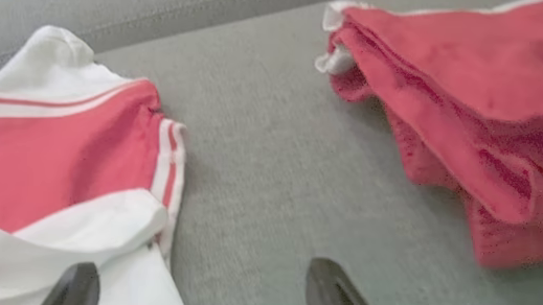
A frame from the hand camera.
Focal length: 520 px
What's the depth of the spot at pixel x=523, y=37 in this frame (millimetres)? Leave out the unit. 210
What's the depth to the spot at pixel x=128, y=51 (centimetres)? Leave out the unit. 35.6
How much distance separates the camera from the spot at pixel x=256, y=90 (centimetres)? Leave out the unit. 28.0
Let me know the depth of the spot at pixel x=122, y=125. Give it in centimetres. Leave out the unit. 24.8
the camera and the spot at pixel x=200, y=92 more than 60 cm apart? no
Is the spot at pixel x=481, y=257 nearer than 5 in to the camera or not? no
